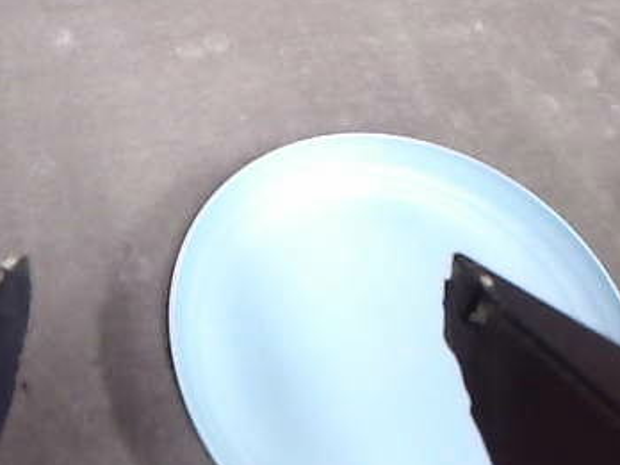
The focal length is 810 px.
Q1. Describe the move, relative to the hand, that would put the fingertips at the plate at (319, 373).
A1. Right by 3.4 cm, then down by 15.1 cm, then forward by 17.2 cm.

